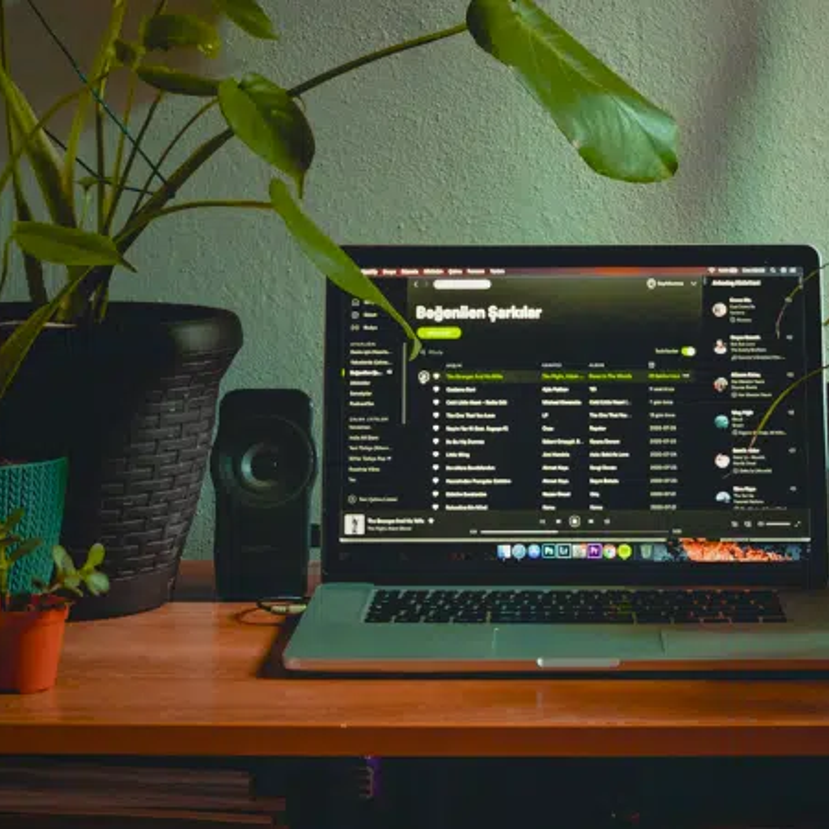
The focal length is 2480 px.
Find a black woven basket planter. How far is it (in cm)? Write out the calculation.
Location: (107, 428)
Edges: (23, 306), (185, 538)
Apparent size = √((185 − 23)² + (538 − 306)²) = 283 px
Real size ≈ 19.4 cm
Distance = focal length × real size / apparent size = 2480 × 19.4 / 283 = 170.0 cm
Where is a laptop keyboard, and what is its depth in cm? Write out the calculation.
Location: (573, 607)
Edges: (367, 610), (780, 607)
Apparent size = √((780 − 367)² + (610 − 607)²) = 413 px
Real size ≈ 28.2 cm
Distance = focal length × real size / apparent size = 2480 × 28.2 / 413 = 169.3 cm
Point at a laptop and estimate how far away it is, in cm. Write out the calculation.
Location: (577, 467)
Edges: (323, 478), (820, 461)
Apparent size = √((820 − 323)² + (478 − 461)²) = 497 px
Real size ≈ 35.2 cm
Distance = focal length × real size / apparent size = 2480 × 35.2 / 497 = 175.6 cm
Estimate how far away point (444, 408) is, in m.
1.76
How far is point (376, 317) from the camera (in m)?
1.76
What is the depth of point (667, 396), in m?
1.76
